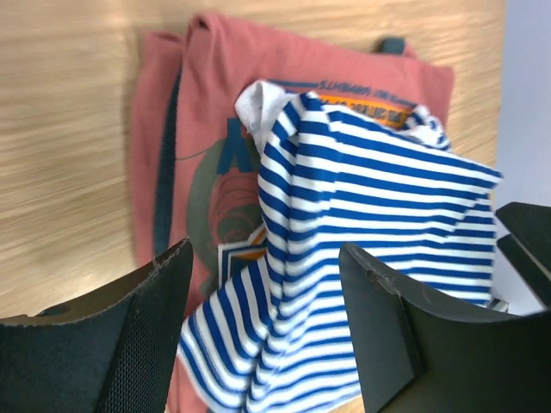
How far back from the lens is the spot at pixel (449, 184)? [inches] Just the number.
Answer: 8.5
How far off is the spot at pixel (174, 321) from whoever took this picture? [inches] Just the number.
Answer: 4.7
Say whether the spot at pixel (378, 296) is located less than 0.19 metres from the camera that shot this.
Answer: Yes
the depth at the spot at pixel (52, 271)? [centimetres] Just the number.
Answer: 15.7
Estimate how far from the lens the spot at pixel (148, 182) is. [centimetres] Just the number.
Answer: 16.5
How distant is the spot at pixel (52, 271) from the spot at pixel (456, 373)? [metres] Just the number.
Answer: 0.168
